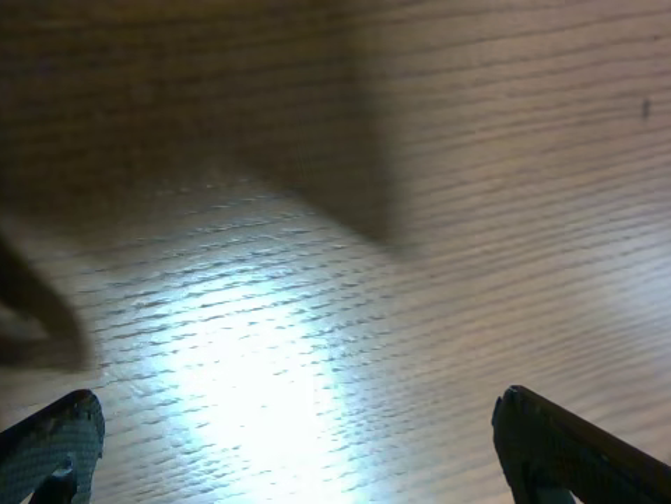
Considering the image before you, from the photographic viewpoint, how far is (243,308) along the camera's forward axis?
0.368 ft

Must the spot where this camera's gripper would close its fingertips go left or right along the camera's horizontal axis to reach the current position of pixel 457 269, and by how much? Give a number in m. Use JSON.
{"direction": "right", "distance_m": 0.043}

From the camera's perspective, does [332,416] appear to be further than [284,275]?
Yes

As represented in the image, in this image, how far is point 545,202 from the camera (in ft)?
0.45

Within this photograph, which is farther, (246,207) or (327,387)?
(327,387)

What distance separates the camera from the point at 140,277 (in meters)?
0.10

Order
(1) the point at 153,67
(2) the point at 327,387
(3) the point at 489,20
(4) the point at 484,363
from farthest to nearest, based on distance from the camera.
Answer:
(4) the point at 484,363 → (2) the point at 327,387 → (3) the point at 489,20 → (1) the point at 153,67

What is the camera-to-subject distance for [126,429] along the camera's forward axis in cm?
11.1

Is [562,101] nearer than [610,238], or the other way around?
[562,101]

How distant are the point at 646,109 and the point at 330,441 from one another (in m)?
0.14

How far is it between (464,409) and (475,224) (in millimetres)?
66

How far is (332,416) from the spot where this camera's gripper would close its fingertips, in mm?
43

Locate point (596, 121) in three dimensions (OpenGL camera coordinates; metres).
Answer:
(0.073, 0.037, -0.133)

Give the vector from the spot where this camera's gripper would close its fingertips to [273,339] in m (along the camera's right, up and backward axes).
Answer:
(-0.008, 0.011, -0.024)

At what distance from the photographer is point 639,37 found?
0.13 metres

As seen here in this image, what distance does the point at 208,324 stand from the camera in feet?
0.36

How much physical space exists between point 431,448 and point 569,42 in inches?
5.07

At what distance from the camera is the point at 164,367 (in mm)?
109

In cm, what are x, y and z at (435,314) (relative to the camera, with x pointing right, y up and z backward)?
(2.9, -1.8, -13.6)

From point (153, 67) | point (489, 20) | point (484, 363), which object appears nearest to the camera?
point (153, 67)

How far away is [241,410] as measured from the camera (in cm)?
12.2

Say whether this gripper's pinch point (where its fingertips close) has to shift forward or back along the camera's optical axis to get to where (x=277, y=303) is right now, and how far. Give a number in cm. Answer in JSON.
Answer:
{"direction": "forward", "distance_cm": 2.0}

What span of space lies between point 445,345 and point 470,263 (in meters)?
0.03

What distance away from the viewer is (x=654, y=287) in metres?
0.17

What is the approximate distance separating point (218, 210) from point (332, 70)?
0.131ft

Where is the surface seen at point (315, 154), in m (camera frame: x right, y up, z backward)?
(-0.005, 0.023, -0.106)
